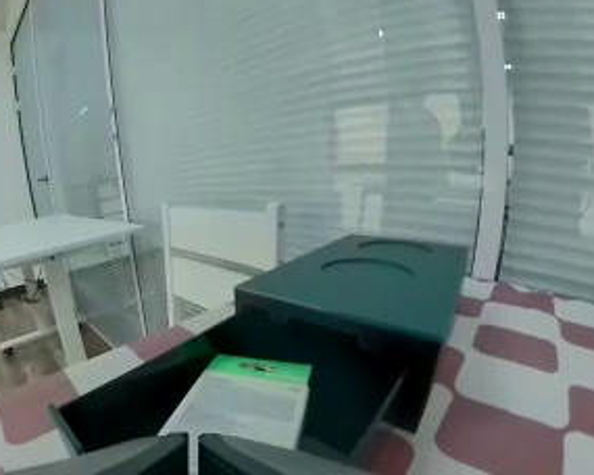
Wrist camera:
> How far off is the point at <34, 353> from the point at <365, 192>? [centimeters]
182.5 centimeters
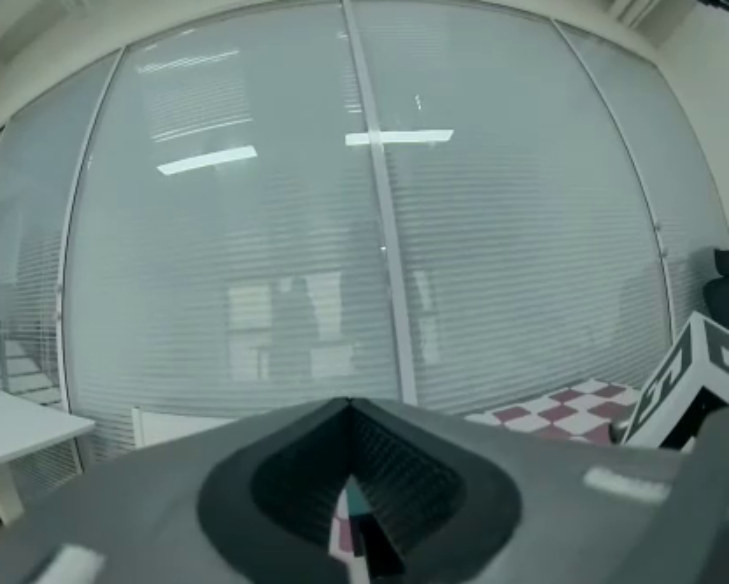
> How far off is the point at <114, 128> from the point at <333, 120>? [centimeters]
80.1 centimeters
